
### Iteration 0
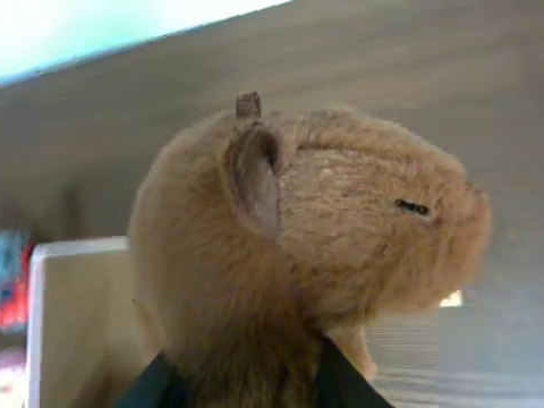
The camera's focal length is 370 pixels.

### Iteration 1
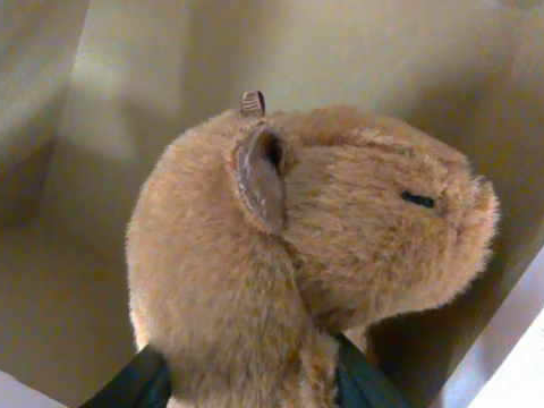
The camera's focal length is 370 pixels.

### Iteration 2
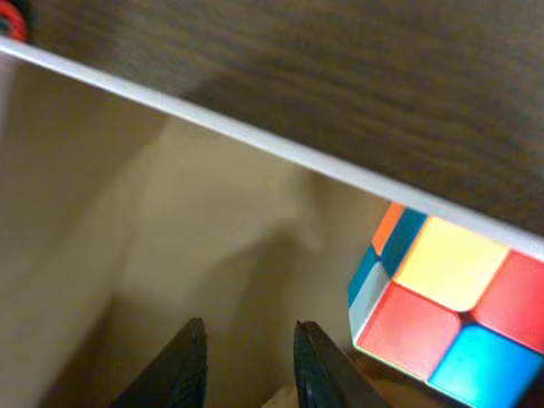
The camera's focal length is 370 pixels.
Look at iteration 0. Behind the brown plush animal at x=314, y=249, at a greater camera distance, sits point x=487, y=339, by 240 mm.
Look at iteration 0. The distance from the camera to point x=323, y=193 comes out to 72 mm.

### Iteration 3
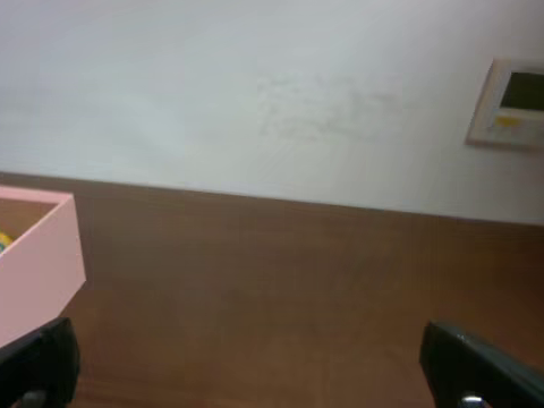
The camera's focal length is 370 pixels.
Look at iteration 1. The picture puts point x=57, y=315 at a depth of 151 mm.
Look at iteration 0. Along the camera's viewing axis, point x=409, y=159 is 73 mm out.
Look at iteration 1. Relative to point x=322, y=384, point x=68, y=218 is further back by 130 mm.
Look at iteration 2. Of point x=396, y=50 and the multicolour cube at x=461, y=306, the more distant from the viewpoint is point x=396, y=50.
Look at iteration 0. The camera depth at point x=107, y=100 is 465 mm.
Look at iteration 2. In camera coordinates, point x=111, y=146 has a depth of 136 mm.
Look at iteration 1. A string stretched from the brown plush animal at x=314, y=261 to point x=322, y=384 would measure 24 mm.
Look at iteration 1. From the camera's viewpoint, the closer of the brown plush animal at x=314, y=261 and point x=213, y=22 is the brown plush animal at x=314, y=261.
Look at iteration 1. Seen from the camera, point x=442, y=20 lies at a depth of 154 mm.
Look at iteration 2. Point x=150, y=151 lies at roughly 170 mm from the camera.
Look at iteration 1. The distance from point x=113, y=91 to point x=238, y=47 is 69 mm.
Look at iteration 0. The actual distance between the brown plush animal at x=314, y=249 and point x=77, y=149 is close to 478 mm.
